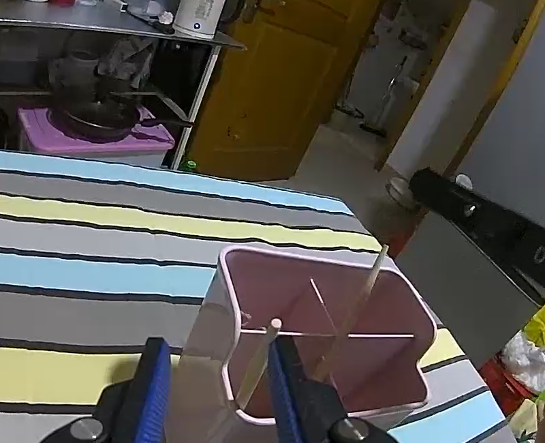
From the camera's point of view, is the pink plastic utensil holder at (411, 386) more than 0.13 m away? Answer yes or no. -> yes
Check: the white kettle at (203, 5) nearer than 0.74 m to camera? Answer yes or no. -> no
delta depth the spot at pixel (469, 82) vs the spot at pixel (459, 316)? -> 1.40 m
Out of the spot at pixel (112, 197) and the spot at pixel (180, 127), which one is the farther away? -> the spot at pixel (180, 127)
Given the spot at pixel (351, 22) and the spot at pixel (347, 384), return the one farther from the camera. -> the spot at pixel (351, 22)
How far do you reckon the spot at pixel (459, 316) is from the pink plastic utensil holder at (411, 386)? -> 1.10 m
